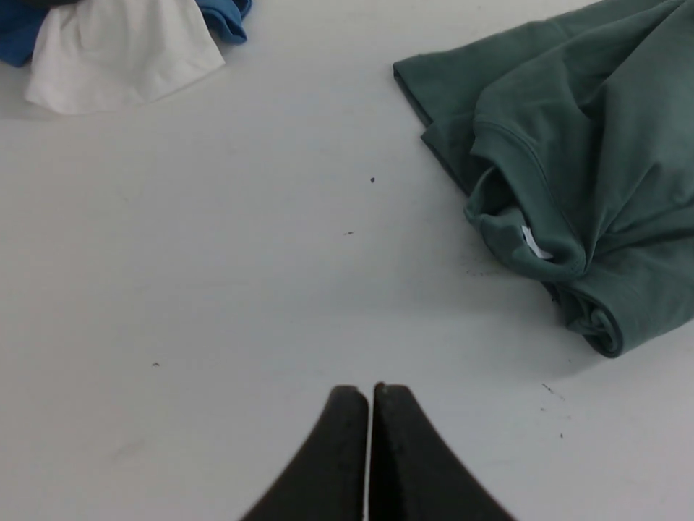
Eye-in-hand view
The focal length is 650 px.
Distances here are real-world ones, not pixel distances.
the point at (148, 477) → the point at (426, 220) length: 9.1 in.
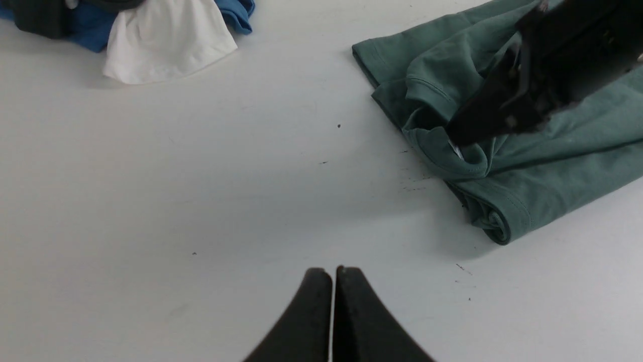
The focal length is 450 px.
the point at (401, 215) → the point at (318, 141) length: 4.5 in.
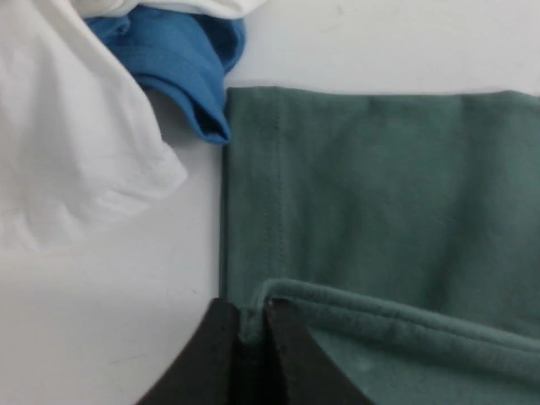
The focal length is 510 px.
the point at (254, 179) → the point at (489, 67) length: 5.0 in.
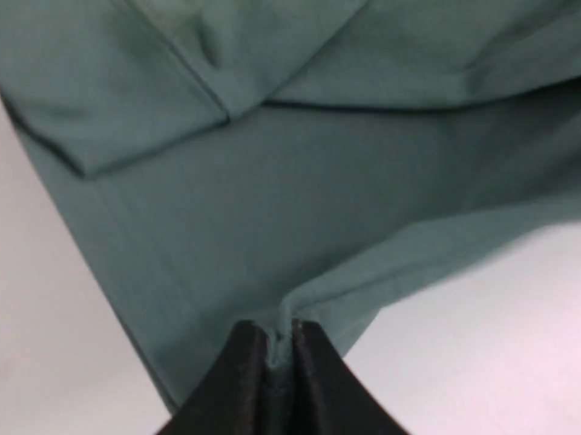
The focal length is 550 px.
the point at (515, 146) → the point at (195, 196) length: 5.4 in.
